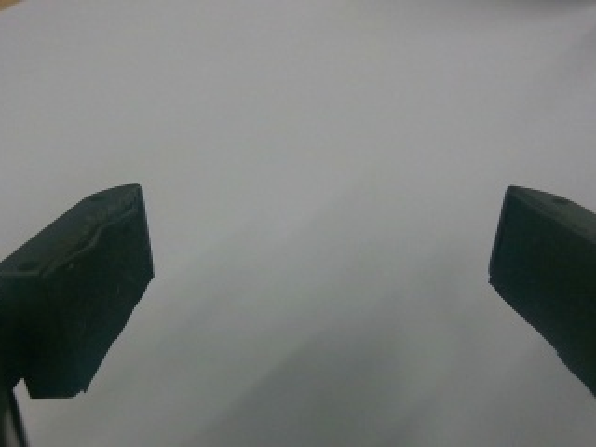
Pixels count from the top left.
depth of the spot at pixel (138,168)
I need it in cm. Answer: 19
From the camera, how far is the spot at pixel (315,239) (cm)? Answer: 15
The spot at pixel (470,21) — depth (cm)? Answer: 23
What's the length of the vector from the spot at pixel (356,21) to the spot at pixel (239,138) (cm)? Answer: 11
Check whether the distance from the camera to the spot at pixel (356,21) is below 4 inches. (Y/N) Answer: N.
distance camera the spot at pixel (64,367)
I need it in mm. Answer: 66
